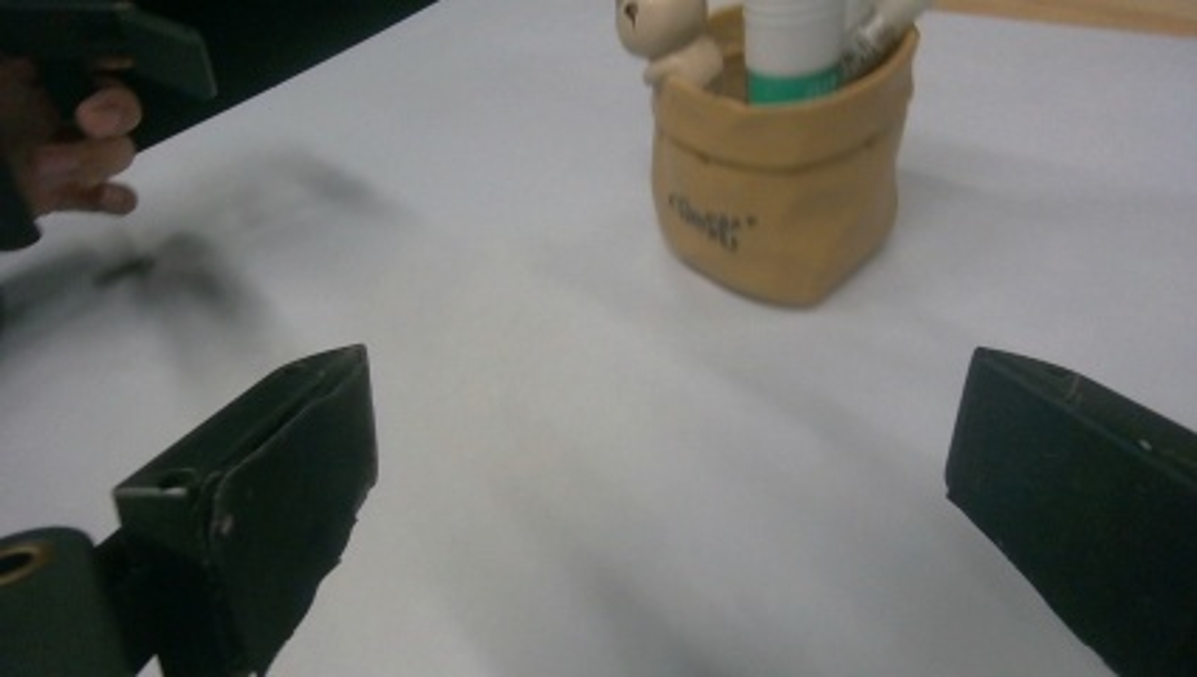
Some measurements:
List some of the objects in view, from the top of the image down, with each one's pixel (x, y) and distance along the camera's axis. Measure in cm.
white green glue stick: [794, 49], 16.3 cm
brown fabric pouch: [783, 201], 17.7 cm

